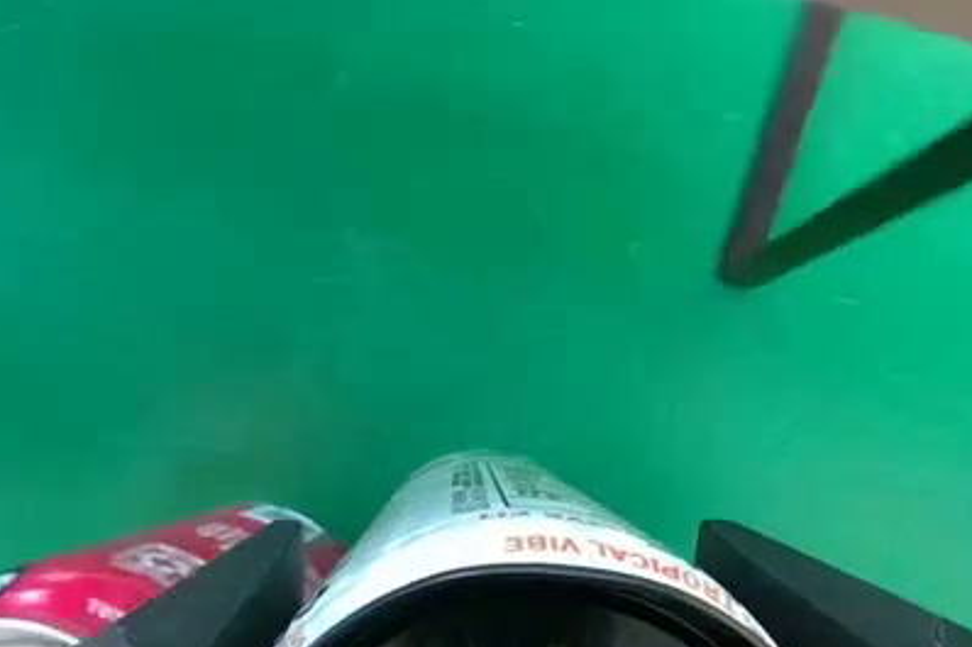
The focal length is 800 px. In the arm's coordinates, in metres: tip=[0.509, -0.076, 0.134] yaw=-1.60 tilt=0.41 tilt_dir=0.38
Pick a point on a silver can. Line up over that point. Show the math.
Silver can: at (499, 543)
Where the gripper would land: (526, 569)
Offset right in the picture ≈ 0.000 m
Offset up in the picture ≈ 0.008 m
Picture right, in the arm's axes = (cos(yaw), sin(yaw)) = (cos(-1.60), sin(-1.60)) = (-0.029, -1.000)
Picture up, in the arm's axes = (-sin(yaw), cos(yaw)) = (1.000, -0.029)
Move = offset right × picture right + offset up × picture up = 0.000 × (-0.029, -1.000) + 0.008 × (1.000, -0.029) = (0.008, 0.000) m
Target = tip + move = (0.509, -0.076) + (0.008, 0.000) = (0.517, -0.076) m
Distance to move = √(0.008² + 0.000²) = 0.008 m
Lined up before moving (within 0.02 m)? 0.008 < 0.02, so yes
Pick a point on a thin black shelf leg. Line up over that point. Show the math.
Thin black shelf leg: at (780, 162)
Where the gripper would land: (526, 569)
Offset right in the picture ≈ 0.068 m
Offset up in the picture ≈ 0.107 m
Picture right, in the arm's axes = (cos(yaw), sin(yaw)) = (cos(-1.60), sin(-1.60)) = (-0.029, -1.000)
Picture up, in the arm's axes = (-sin(yaw), cos(yaw)) = (1.000, -0.029)
Move = offset right × picture right + offset up × picture up = 0.068 × (-0.029, -1.000) + 0.107 × (1.000, -0.029) = (0.105, -0.071) m
Target = tip + move = (0.509, -0.076) + (0.105, -0.071) = (0.614, -0.147) m
Distance to move = √(0.105² + (-0.071)²) = 0.127 m
Lined up before moving (within 0.02 m)? 0.127 ≥ 0.02, so no
